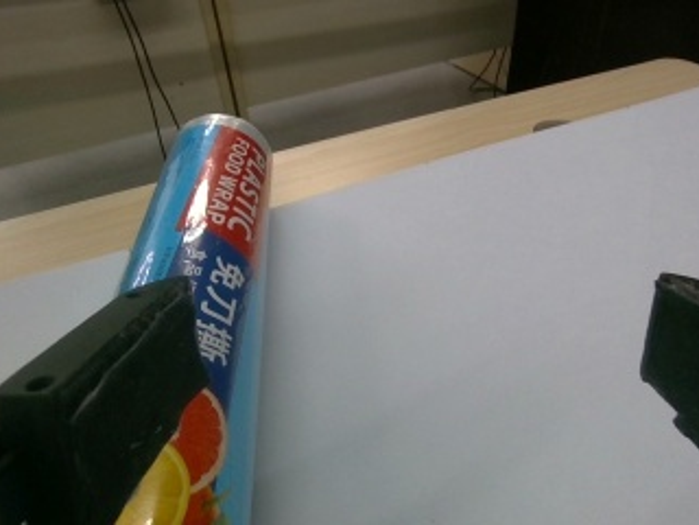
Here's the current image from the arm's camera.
closer one (pixel (79, 274), pixel (261, 25)) - pixel (79, 274)
front-most of pixel (520, 191), pixel (90, 451) - pixel (90, 451)
range to pixel (92, 147) - 1235 mm
viewer distance to pixel (328, 322) - 231 mm
distance from camera to pixel (88, 267) - 267 mm
